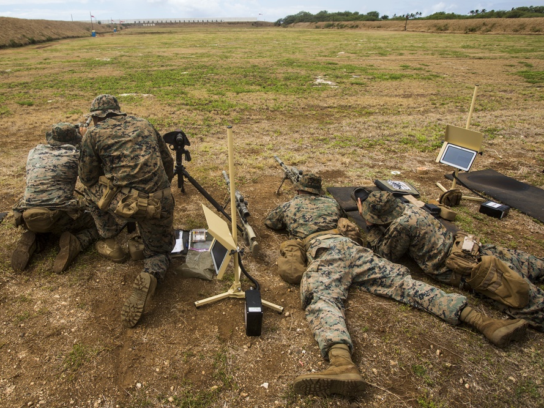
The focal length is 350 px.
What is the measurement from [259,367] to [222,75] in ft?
52.7

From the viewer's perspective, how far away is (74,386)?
2.78 meters

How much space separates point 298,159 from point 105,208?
436 cm

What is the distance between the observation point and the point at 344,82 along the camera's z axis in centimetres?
1592

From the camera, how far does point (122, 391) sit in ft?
8.99

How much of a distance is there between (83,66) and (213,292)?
1989 centimetres

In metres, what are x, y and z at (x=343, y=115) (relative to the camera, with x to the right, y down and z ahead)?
(2.28, -2.82, 11.10)

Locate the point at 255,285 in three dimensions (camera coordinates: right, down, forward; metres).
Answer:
(-0.16, 0.82, 3.51)

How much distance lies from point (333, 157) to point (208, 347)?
18.1ft

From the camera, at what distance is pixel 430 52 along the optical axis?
27018 mm

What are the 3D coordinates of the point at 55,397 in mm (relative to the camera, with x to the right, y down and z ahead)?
(-1641, 1470, 2698)

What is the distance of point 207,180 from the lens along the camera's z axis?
256 inches

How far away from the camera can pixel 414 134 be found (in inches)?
369

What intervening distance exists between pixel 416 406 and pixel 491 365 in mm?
834

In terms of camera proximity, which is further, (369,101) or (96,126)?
(369,101)

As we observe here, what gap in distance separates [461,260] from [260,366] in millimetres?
2259

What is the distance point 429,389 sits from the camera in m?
2.73

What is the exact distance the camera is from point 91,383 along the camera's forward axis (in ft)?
9.19

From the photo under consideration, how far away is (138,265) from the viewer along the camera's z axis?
4.21 meters

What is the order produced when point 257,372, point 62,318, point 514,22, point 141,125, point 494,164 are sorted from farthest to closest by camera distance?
point 514,22
point 494,164
point 141,125
point 62,318
point 257,372

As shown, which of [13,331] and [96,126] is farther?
[96,126]

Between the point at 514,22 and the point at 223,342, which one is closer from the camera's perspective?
the point at 223,342

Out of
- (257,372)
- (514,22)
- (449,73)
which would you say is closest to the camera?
(257,372)
